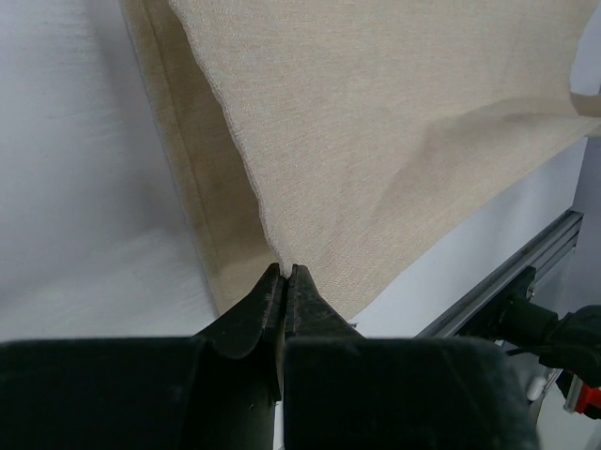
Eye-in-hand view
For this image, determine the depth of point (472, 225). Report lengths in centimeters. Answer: The depth is 39.2 centimeters.
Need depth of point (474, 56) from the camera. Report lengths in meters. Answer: The depth is 0.306 meters.
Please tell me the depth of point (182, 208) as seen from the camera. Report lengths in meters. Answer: Roughly 0.180 meters.
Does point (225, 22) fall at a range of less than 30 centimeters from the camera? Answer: Yes.
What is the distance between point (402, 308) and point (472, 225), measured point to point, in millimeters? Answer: I'd say 127 millimeters.
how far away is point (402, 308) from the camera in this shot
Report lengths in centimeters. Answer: It's 34.8 centimeters away.
